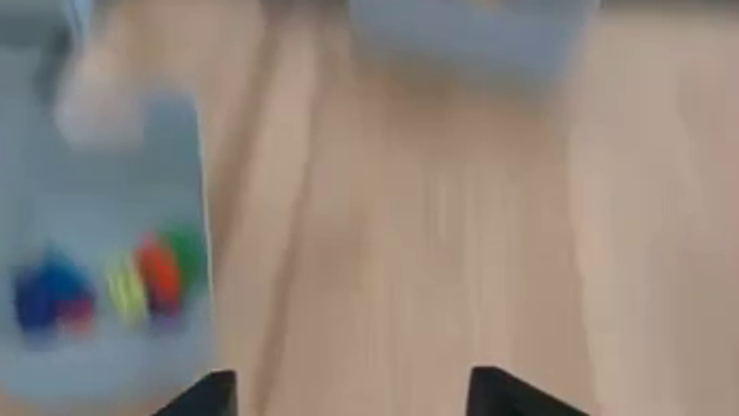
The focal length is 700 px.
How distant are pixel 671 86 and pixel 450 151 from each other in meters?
0.196

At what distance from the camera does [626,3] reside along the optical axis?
673mm

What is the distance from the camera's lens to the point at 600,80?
0.598 metres

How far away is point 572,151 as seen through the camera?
1.772 ft

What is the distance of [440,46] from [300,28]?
0.430ft

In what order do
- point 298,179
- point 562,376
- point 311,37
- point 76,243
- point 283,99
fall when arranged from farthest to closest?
point 311,37
point 283,99
point 298,179
point 76,243
point 562,376

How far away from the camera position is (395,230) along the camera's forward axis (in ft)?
1.571

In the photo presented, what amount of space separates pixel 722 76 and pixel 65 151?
518 millimetres

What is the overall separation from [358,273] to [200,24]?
31.5 centimetres

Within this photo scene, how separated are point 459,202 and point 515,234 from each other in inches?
1.76

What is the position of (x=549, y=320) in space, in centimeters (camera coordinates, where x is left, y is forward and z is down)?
(-10.9, 43.7, 7.0)

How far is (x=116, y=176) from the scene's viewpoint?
0.490 m

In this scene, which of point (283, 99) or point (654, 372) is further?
point (283, 99)

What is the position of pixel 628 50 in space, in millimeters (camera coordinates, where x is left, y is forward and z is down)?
(-214, 626, -130)

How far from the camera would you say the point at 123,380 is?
1.207 ft

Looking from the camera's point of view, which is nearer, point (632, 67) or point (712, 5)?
point (632, 67)

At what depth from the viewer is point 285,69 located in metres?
0.595

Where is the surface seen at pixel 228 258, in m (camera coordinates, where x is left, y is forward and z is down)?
(0.095, 0.456, 0.034)

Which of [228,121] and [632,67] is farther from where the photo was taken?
[632,67]

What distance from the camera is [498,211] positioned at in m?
0.495

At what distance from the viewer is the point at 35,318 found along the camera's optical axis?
401 mm

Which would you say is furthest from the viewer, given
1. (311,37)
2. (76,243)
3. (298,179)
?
(311,37)

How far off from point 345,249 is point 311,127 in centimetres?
12.5
